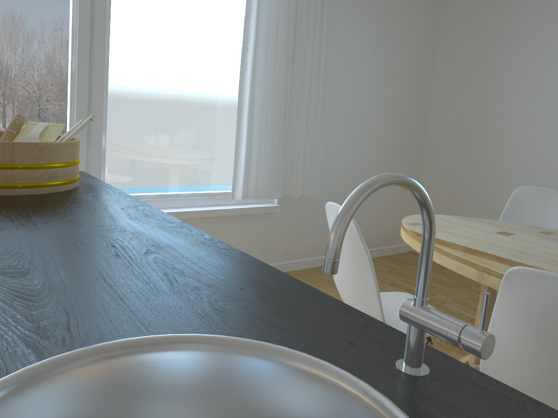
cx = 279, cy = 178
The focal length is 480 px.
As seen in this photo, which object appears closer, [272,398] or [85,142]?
[272,398]

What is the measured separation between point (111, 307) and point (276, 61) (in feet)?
9.48

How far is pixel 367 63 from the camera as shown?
3.97m

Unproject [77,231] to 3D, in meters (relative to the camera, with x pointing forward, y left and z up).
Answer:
(0.95, 0.40, -0.10)

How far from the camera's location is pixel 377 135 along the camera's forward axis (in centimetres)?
418

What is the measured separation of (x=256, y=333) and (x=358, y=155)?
3.59m

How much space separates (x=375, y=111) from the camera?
13.5 ft

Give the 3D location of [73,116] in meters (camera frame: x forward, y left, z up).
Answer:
(2.74, 1.17, 0.35)

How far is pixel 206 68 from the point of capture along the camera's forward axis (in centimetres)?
321

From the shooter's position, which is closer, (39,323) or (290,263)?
(39,323)

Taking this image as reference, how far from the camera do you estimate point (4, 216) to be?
1012mm

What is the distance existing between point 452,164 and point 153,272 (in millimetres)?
4018

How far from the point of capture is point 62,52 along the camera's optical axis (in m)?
2.67

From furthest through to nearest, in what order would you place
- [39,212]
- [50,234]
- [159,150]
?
[159,150]
[39,212]
[50,234]

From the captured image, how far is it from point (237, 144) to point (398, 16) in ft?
6.30

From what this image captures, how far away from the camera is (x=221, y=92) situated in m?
3.30

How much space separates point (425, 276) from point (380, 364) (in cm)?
11

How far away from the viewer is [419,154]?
4570 millimetres

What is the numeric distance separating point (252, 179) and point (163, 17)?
1.19 metres

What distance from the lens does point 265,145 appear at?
3346 millimetres

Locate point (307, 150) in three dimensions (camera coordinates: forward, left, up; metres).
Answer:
(3.63, -0.22, 0.21)

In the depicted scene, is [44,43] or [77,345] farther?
[44,43]

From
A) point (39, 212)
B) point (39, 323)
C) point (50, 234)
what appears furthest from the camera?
point (39, 212)
